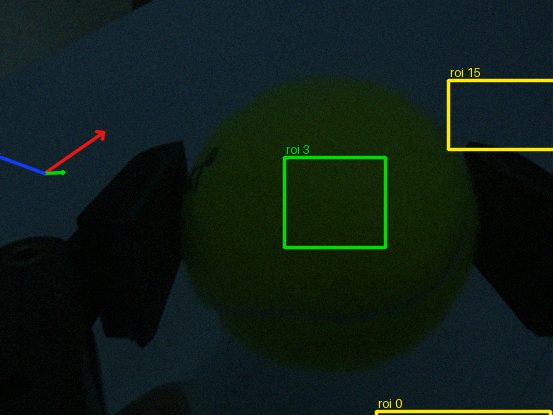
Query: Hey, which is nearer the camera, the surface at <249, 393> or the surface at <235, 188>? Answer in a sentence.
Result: Comparing how far the surface at <249, 393> and the surface at <235, 188> are from the camera, the nearer is the surface at <235, 188>.
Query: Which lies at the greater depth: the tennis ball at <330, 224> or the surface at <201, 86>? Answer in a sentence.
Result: Of the tennis ball at <330, 224> and the surface at <201, 86>, the more distant from the viewpoint is the surface at <201, 86>.
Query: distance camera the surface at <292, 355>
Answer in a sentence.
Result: The estimated depth of the surface at <292, 355> from the camera is 0.091 m.
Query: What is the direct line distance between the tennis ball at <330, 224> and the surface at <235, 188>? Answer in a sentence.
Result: The Euclidean distance from the tennis ball at <330, 224> to the surface at <235, 188> measures 0.022 m.
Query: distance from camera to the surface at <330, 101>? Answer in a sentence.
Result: The picture puts the surface at <330, 101> at a depth of 0.090 m.
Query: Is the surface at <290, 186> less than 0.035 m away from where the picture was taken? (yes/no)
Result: no
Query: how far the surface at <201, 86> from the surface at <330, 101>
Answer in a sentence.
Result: A straight line from the surface at <201, 86> to the surface at <330, 101> would be 0.164 m long.
